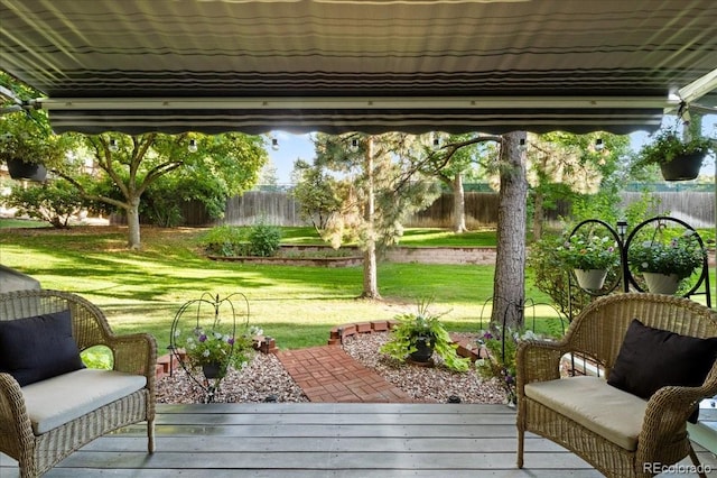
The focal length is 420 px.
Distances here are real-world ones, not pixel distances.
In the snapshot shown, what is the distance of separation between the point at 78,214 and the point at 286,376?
716cm

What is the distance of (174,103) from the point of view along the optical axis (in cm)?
269

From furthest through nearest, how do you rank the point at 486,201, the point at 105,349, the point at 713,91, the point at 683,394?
the point at 486,201 > the point at 105,349 > the point at 713,91 > the point at 683,394

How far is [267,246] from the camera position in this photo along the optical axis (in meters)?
8.37

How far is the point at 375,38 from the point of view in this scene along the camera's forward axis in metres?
2.07

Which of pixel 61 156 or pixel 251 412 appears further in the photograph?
pixel 61 156

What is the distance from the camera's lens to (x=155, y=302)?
21.1 ft

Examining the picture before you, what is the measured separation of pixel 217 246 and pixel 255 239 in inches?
31.9

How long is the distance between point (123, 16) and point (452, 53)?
5.20 ft

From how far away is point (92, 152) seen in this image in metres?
8.15

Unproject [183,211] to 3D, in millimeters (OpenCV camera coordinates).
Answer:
(-3725, -583, 8914)

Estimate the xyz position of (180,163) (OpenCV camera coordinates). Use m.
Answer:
(-3.50, -1.49, 8.27)

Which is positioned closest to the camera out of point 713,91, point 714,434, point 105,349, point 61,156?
point 714,434

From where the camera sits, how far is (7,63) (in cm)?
233

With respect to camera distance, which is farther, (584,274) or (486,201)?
(486,201)

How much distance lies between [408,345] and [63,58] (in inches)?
132

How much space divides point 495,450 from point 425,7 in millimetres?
2187

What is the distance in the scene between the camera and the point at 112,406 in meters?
2.04

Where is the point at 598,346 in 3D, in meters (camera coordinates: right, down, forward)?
(1.36, 0.61, 2.38)

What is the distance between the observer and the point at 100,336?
246cm

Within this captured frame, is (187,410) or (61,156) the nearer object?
(187,410)

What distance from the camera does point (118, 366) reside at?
7.67ft

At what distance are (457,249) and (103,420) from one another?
25.4 feet
